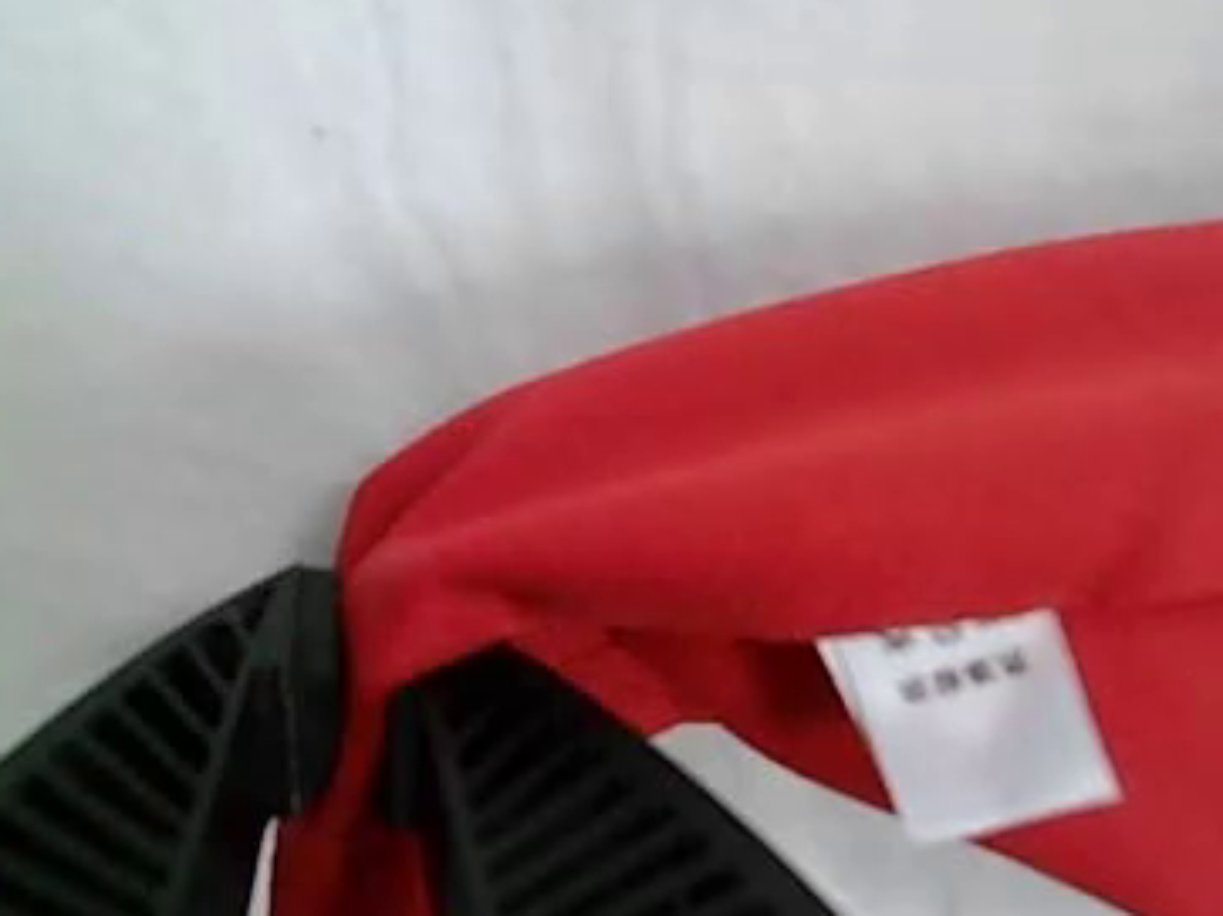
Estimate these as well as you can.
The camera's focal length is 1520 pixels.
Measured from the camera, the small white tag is 12.8 centimetres away.
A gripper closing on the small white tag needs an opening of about 1.9 centimetres.
